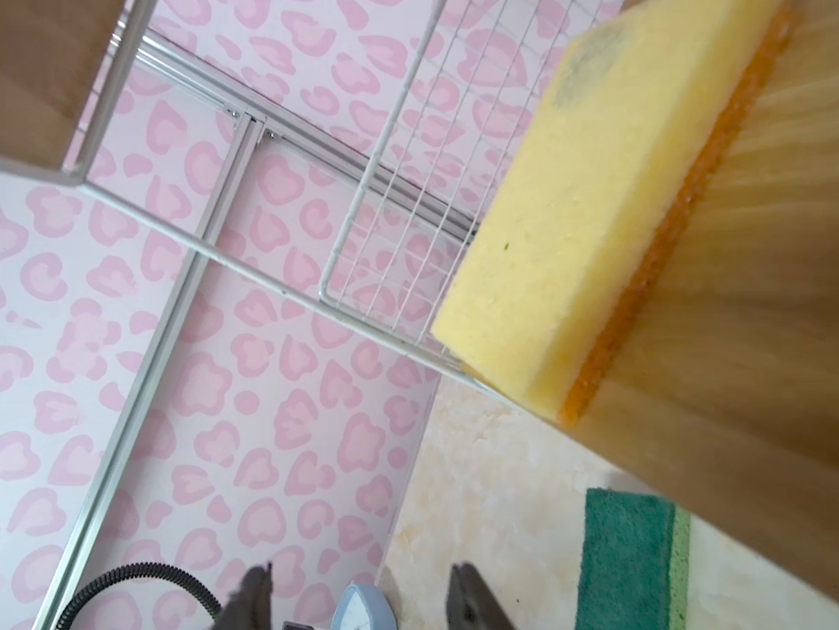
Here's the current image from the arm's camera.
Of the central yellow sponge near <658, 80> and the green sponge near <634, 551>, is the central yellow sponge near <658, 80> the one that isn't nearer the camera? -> no
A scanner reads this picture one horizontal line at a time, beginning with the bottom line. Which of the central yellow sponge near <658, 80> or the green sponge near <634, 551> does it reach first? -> the green sponge
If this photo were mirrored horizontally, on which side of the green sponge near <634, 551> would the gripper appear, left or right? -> right
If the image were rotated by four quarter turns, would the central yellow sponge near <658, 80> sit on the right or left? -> right
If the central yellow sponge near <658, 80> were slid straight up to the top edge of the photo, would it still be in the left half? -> no
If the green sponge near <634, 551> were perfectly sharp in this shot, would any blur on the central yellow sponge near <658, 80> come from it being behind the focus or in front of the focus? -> in front of the focus
